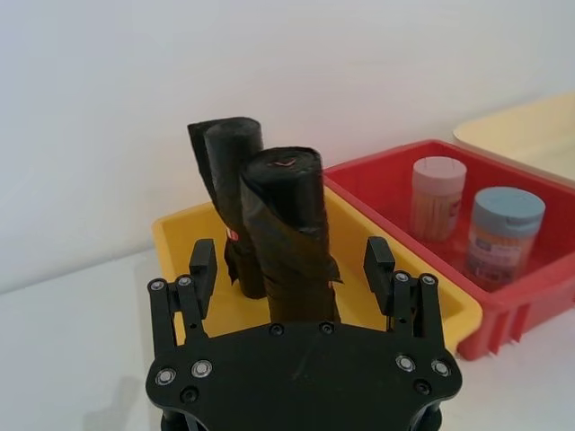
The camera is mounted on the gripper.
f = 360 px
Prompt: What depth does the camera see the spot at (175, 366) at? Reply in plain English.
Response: About 106 millimeters from the camera.

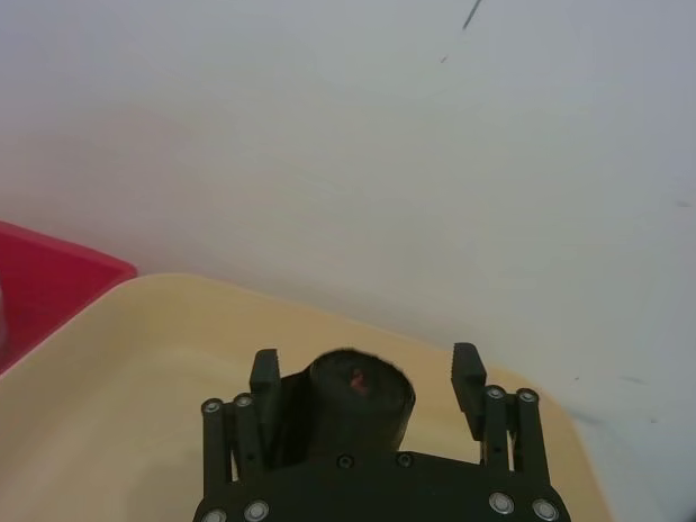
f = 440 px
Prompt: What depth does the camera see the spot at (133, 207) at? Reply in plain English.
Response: About 395 millimeters from the camera.

